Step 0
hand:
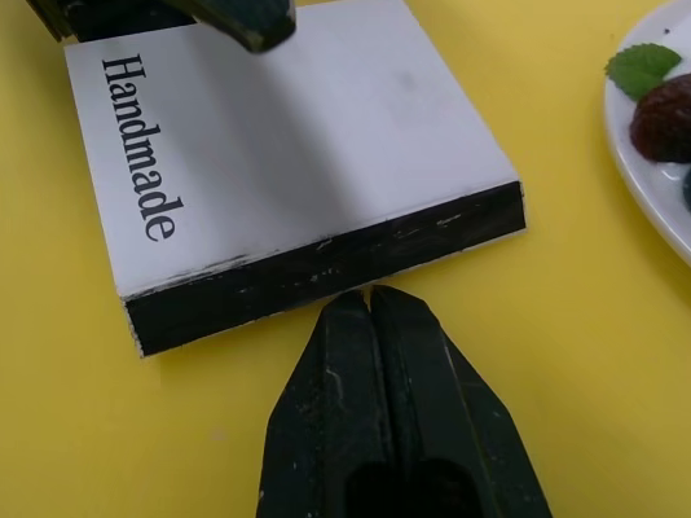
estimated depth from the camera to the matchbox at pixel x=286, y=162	103 millimetres.
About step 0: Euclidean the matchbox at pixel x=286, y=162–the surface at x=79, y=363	56 millimetres.
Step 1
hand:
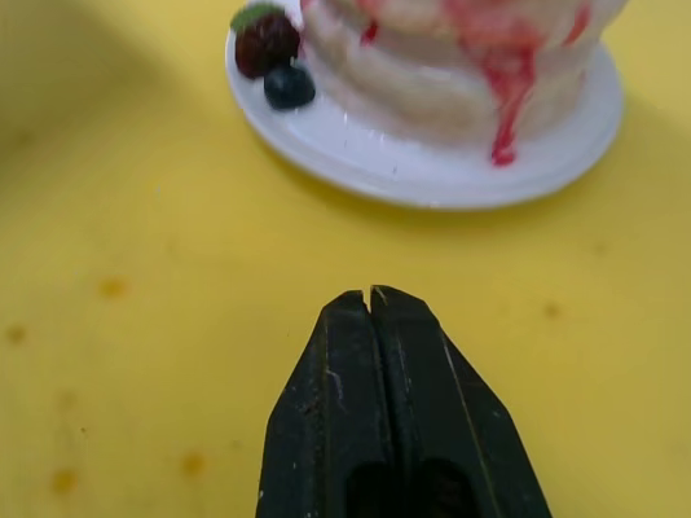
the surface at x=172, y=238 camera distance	127 millimetres.
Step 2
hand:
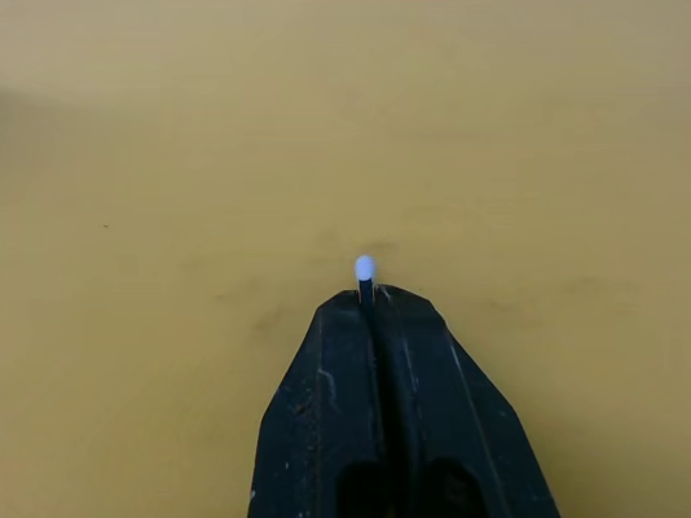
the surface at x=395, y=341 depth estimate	77 millimetres.
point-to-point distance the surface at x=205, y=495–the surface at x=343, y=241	58 millimetres.
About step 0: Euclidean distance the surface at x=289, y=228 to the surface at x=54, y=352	51 millimetres.
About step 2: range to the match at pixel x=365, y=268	105 millimetres.
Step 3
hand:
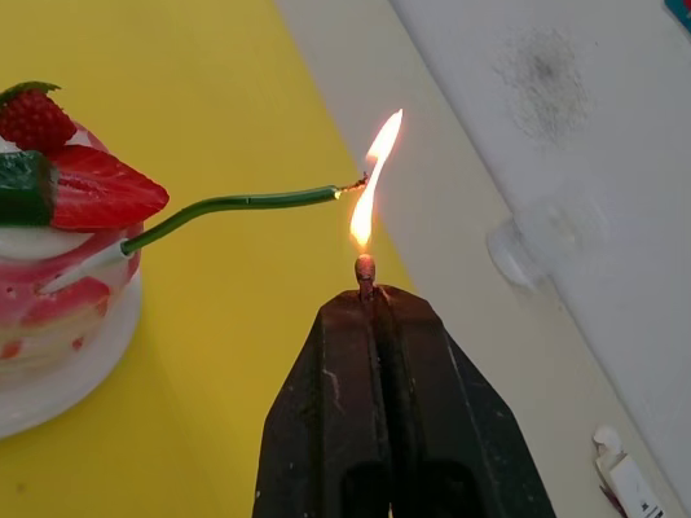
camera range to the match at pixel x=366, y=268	101 millimetres.
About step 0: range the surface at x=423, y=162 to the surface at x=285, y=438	65 millimetres.
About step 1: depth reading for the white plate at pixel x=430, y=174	128 millimetres.
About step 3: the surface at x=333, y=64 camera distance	470 millimetres.
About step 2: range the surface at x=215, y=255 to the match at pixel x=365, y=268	33 millimetres.
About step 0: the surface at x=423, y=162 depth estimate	106 millimetres.
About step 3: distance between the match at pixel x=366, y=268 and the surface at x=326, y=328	26 millimetres.
